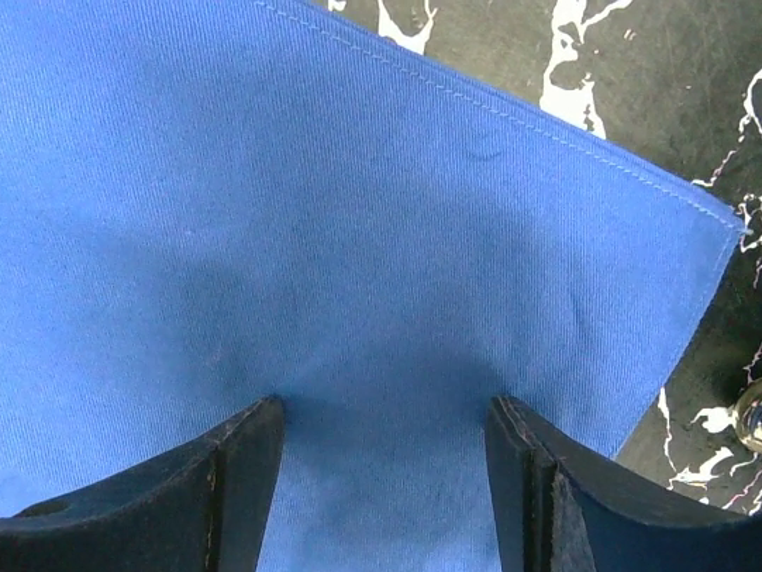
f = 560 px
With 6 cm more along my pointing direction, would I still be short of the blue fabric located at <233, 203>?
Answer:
No.
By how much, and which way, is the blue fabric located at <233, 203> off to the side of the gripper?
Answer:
Left: 4 cm.
